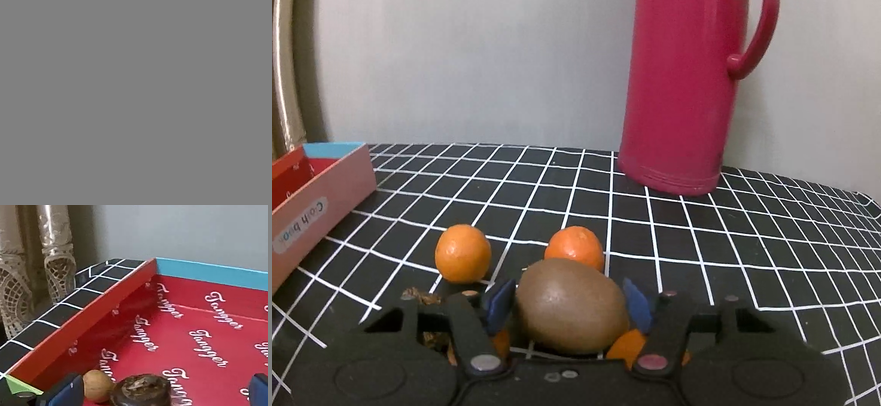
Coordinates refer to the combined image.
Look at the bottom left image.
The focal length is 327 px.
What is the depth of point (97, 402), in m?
0.237
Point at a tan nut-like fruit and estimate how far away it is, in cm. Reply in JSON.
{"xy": [97, 386], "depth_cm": 23.2}
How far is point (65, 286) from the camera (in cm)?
58.5
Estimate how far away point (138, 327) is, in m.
0.347
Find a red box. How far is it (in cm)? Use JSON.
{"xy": [211, 339], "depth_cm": 32.6}
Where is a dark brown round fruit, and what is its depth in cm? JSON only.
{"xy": [141, 398], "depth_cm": 21.5}
